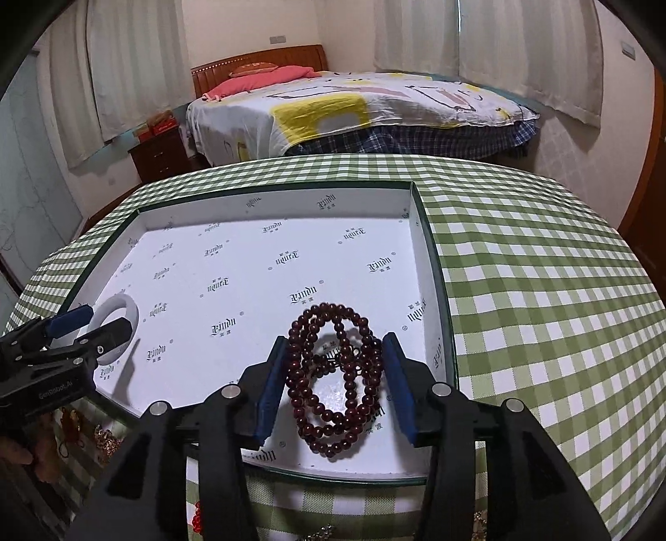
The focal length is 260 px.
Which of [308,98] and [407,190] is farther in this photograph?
[308,98]

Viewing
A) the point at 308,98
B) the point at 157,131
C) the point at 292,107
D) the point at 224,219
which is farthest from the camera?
the point at 157,131

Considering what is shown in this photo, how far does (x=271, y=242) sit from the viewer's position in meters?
0.213

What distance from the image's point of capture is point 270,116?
1.298 feet

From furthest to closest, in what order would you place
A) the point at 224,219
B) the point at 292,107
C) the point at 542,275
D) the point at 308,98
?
the point at 308,98 → the point at 292,107 → the point at 224,219 → the point at 542,275

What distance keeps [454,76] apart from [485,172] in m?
1.446

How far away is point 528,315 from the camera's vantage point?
0.142 m

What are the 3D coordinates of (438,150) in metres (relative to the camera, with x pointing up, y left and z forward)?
(0.395, -0.314, 0.669)

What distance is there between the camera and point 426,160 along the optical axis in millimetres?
362

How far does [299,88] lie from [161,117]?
1623 mm

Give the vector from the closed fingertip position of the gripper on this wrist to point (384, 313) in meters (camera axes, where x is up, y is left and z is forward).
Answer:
(0.015, -0.028, 0.026)

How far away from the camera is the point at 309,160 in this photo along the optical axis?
15.26 inches

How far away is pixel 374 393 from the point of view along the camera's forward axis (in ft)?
0.372

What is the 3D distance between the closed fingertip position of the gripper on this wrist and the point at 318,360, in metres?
0.013

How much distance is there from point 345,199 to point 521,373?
0.193m

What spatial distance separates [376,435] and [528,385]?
95 millimetres

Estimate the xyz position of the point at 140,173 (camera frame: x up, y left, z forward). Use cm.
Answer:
(84.8, 158.1, 147.0)

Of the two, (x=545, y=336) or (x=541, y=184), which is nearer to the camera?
(x=545, y=336)

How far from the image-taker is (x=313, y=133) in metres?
0.444

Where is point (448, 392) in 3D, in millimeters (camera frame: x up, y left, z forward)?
(-37, -36, 71)

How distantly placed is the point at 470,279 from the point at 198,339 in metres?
0.197

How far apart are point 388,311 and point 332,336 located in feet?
0.133

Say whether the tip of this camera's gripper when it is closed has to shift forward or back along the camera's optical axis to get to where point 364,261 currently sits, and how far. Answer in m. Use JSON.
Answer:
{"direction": "forward", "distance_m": 0.059}

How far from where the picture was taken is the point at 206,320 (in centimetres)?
16.3

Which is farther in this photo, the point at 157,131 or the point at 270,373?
the point at 157,131

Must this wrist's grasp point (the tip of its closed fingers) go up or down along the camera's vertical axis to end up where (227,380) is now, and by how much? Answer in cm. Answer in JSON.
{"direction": "down", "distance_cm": 2.3}

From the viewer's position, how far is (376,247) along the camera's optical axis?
0.647 feet
